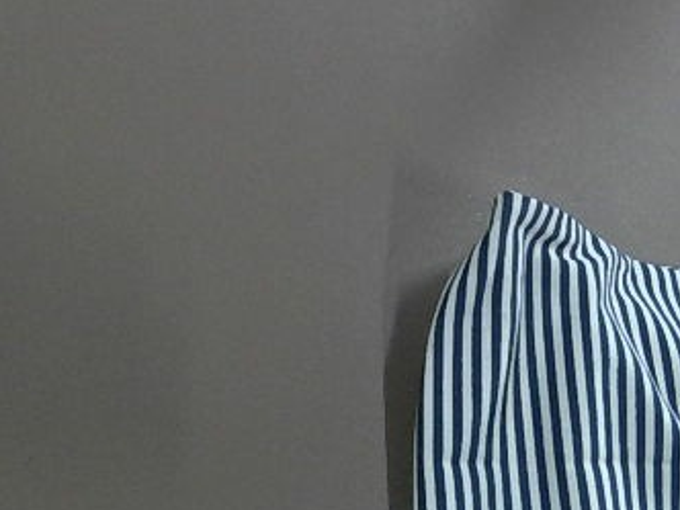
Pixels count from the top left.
the spot at pixel (470, 490) distance from viewpoint = 30.0 cm
camera range to the spot at pixel (152, 224) = 31.7 cm
farther of the spot at pixel (543, 21) and the spot at pixel (58, 361) = the spot at pixel (543, 21)
distance camera to the spot at pixel (615, 56) = 38.5 cm
the spot at pixel (470, 490) / the spot at pixel (615, 56) distance = 19.1 cm
far object the spot at pixel (439, 211) vs the spot at pixel (224, 490) = the spot at pixel (439, 211)
